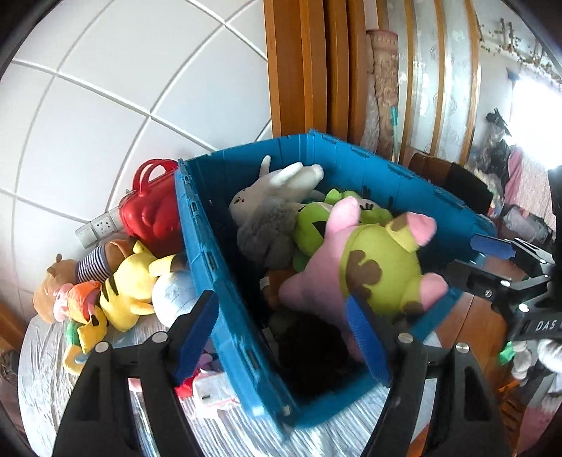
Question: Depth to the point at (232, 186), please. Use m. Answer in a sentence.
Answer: The estimated depth of the point at (232, 186) from the camera is 0.569 metres.

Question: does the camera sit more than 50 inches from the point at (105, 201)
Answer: no

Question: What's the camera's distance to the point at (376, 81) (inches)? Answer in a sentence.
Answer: The distance from the camera to the point at (376, 81) is 32.5 inches.

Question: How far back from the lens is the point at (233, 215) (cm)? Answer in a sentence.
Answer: Along the camera's viewing axis, the point at (233, 215) is 48.0 centimetres out.

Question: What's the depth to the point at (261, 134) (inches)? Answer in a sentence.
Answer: Along the camera's viewing axis, the point at (261, 134) is 31.3 inches out.

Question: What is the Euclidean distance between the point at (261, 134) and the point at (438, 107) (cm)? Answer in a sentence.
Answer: In the real scene, the point at (261, 134) and the point at (438, 107) are separated by 106.0 centimetres, point to point.

